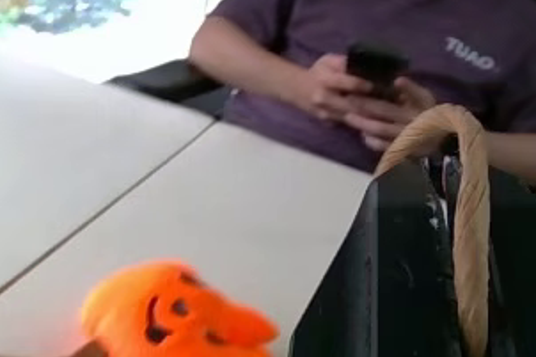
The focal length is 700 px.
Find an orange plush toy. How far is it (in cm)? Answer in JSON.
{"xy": [158, 322], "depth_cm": 30.7}
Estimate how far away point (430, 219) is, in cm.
7.5
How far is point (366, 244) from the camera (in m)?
0.074
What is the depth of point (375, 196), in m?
0.081
